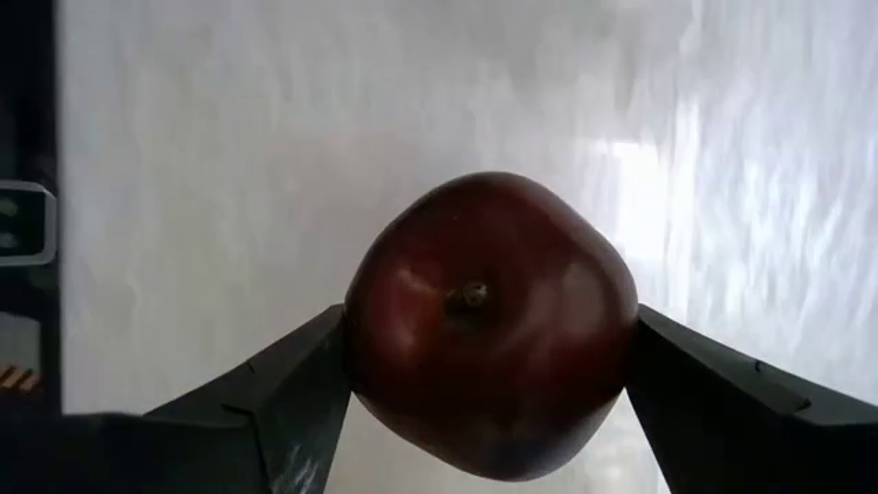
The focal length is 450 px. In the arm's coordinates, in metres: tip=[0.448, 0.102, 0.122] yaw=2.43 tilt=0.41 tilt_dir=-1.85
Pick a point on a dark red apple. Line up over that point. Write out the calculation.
Dark red apple: pixel (490, 325)
Going straight down, the gripper lands at: (488, 328)
Error right in the image ≈ 0.002 m
Error up in the image ≈ 0.005 m
Image right, in the arm's axes = (cos(yaw), sin(yaw)) = (cos(2.43), sin(2.43)) = (-0.757, 0.653)
Image up, in the arm's axes = (-sin(yaw), cos(yaw)) = (-0.653, -0.757)
Move = error right * image right + error up * image up = 0.002 * (-0.757, 0.653) + 0.005 * (-0.653, -0.757) = (-0.005, -0.002) m
Goal = tip + move = (0.448, 0.102) + (-0.005, -0.002) = (0.443, 0.100) m
Length of the move = sqrt((-0.005)^2 + (-0.002)^2) = 0.005 m
Lined up before the move (within 0.02 m)? 0.005 < 0.02, so yes
